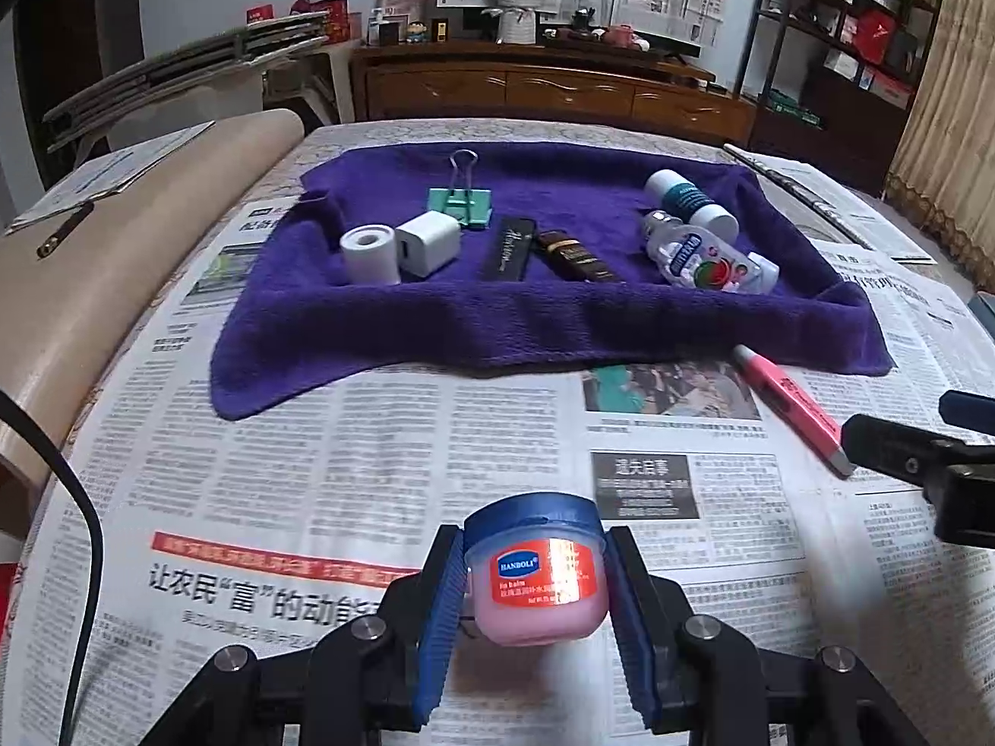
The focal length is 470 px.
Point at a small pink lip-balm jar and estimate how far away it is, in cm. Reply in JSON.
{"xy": [534, 549], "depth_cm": 10.6}
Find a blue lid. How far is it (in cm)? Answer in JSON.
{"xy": [530, 508], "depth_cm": 11.1}
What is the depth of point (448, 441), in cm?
18.3
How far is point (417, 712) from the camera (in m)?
0.062
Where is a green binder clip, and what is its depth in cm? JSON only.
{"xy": [466, 203], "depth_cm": 27.9}
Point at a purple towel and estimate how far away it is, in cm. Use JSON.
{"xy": [302, 330], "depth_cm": 18.5}
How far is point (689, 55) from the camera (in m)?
1.597
